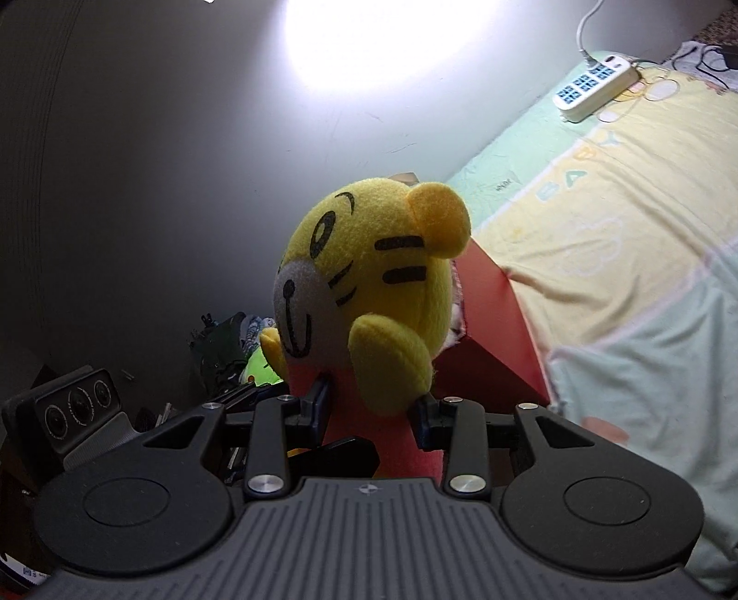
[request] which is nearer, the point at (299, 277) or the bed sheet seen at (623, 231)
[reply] I'd say the point at (299, 277).
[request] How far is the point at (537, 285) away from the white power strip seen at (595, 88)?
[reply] I'd say 375 millimeters.
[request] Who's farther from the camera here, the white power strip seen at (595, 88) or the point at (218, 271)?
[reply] The point at (218, 271) lies farther out.
